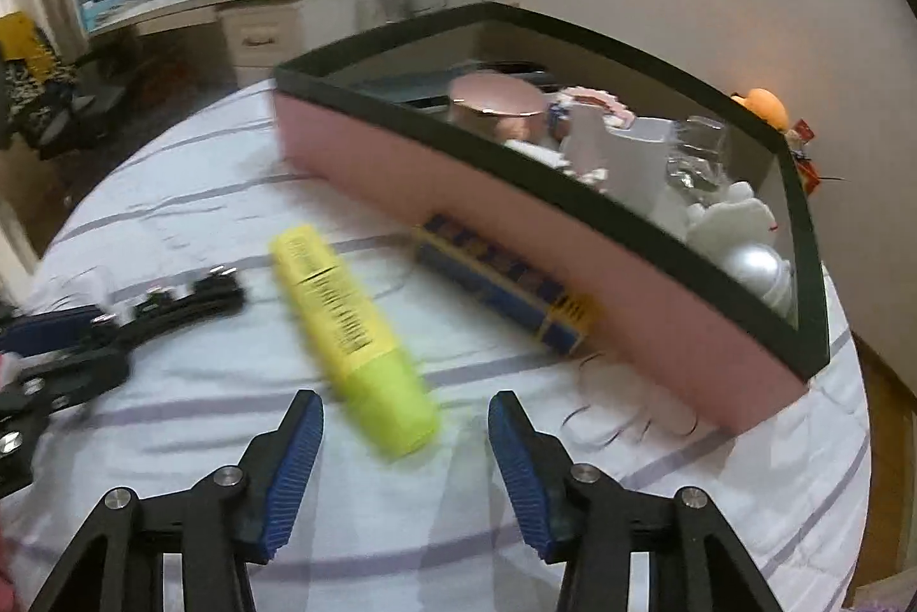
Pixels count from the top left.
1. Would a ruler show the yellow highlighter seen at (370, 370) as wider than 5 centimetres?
nope
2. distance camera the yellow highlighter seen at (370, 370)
Close to 123 millimetres.
